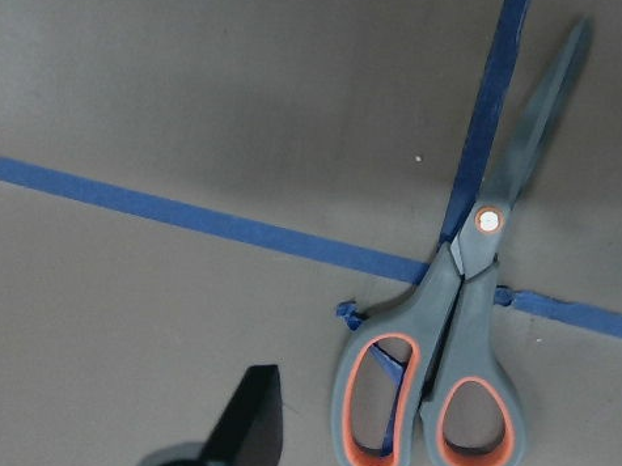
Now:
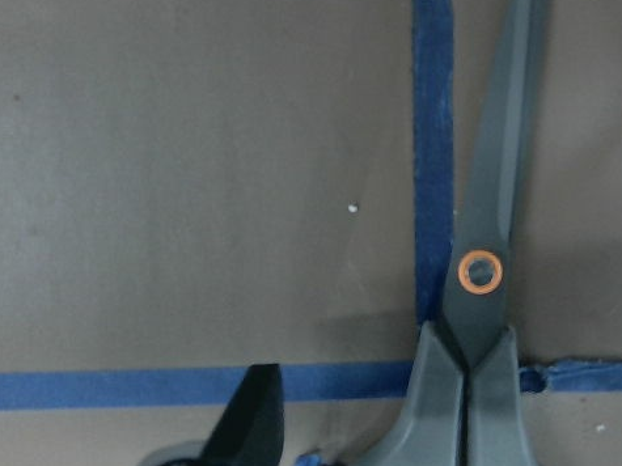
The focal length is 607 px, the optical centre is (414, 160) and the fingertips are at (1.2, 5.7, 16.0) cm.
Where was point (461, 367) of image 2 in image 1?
[460, 277]
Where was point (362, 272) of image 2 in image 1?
[412, 199]
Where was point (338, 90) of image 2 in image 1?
[427, 79]
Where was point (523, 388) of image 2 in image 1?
[495, 301]
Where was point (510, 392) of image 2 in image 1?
[486, 302]
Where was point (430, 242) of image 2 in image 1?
[462, 193]
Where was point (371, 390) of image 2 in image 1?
[397, 275]
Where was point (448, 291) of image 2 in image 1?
[465, 227]
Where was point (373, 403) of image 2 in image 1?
[397, 284]
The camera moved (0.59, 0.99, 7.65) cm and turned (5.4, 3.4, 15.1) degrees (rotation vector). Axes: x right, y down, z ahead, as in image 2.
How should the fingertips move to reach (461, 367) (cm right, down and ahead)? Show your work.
In image 1: (460, 277)
Lens distortion: small
With the camera's turn undone = (460, 277) rotated by (-5.4, -3.4, -15.1) degrees = (462, 325)
Disparity in y = 325 - 367 = -42 px
Pixels from centre = 325 - 160 = 165 px
Depth = (focal length × move down - pixels from centre × move ahead) / disparity = (607 × 0.99 - 165 × 7.65) / (-42) = (600.93 - 1262.25) / (-42) = -661.32 / (-42) = 15.7 cm
Right of the camera = (x - centre x) × depth / focal length = (461 - 414) × 15.7 / 607 = 1.2 cm
Down from the camera = (y - centre y) × depth / focal length = (367 - 160) × 15.7 / 607 = 5.4 cm
From the fingertips = (right, down, depth) - fingertips = (1.2, 5.4, 15.7) - (1.2, 5.7, 16.0) = (0.0, -0.3, -0.3) cm
Between the fingers? yes
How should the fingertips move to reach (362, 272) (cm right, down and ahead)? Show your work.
In image 1: (412, 199)
Lens distortion: small
With the camera's turn undone = (412, 199) rotated by (-5.4, -3.4, -15.1) degrees = (394, 260)
Disparity in x = 394 - 362 = 32 px
Pixels from centre = 394 - 414 = -20 px
Depth = (focal length × move right - pixels from centre × move ahead) / disparity = (607 × 0.59 - (-20) × 7.65) / 32 = (358.13 - (-153)) / 32 = 511.13 / 32 = 16.0 cm
Right of the camera = (x - centre x) × depth / focal length = (362 - 414) × 16.0 / 607 = -1.4 cm
Down from the camera = (y - centre y) × depth / focal length = (272 - 160) × 16.0 / 607 = 3.0 cm
From the fingertips = (right, down, depth) - fingertips = (-1.4, 3.0, 16.0) - (1.2, 5.7, 16.0) = (-2.6, -2.7, 0.0) cm
Between the fingers? no
